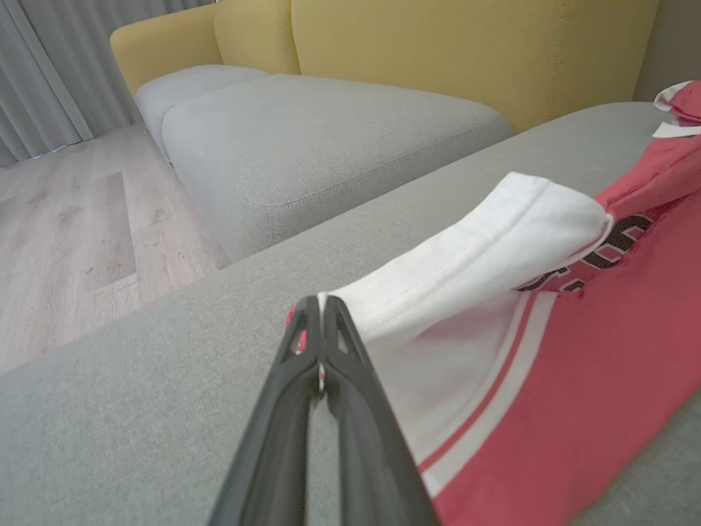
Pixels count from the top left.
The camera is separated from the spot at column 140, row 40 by 207 centimetres.
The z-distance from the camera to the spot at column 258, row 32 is 163 centimetres.
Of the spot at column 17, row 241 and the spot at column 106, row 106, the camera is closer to the spot at column 17, row 241.
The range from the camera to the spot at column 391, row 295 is 14 centimetres.
